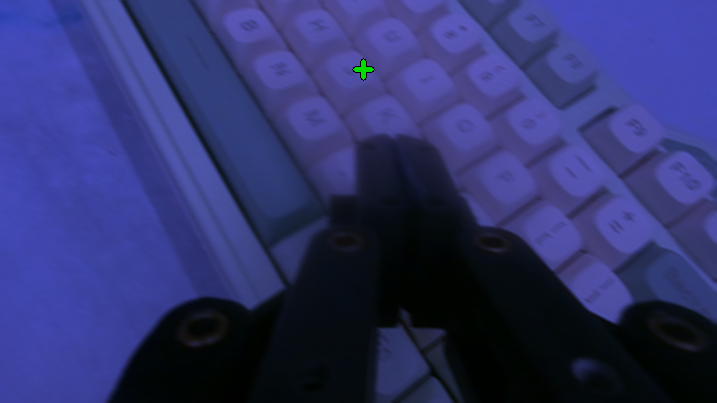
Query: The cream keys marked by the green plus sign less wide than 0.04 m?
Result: Yes.
